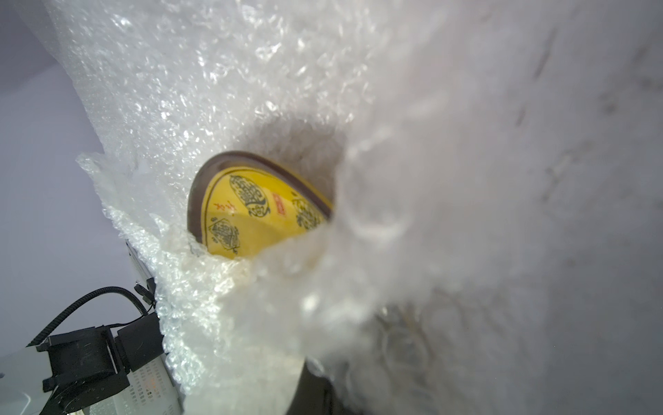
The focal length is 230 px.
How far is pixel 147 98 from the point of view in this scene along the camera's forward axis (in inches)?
6.69

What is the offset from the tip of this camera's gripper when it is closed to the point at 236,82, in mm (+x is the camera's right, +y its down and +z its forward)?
(-41, -102, 8)

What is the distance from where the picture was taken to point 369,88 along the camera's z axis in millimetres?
66

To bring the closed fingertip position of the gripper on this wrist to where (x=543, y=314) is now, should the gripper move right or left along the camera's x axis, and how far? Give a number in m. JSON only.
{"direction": "right", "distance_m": 0.050}

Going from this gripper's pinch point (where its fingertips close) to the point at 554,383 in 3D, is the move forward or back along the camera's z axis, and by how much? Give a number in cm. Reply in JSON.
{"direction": "back", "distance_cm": 3.9}

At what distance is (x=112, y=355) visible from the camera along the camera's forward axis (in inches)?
12.38

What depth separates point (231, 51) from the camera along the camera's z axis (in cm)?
10.0

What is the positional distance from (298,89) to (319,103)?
0.035 feet

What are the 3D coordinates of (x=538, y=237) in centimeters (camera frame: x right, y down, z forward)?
(4.7, 0.7, 5.2)

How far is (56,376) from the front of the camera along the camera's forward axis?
0.267 meters

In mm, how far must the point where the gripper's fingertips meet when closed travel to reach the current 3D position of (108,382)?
391

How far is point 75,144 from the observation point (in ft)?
1.468

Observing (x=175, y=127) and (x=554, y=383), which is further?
(x=175, y=127)

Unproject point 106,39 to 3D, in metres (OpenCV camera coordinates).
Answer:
(-0.182, -0.127, 0.191)

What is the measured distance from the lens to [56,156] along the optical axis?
1.433 ft

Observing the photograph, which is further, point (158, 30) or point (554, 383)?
point (158, 30)

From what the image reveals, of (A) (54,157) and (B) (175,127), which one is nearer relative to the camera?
(B) (175,127)

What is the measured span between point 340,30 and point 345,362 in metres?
0.091

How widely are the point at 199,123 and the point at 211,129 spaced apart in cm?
1.3

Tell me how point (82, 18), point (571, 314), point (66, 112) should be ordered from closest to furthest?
point (571, 314) → point (82, 18) → point (66, 112)

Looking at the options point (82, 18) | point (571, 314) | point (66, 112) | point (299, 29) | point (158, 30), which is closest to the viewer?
point (571, 314)

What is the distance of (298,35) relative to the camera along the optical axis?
7.5 centimetres

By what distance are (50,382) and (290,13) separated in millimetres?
432

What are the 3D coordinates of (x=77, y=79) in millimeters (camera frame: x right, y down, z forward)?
(-304, -142, 282)

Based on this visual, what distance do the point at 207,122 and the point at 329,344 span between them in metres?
0.120

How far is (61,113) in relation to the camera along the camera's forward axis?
1.389ft

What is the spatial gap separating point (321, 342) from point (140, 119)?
0.213 meters
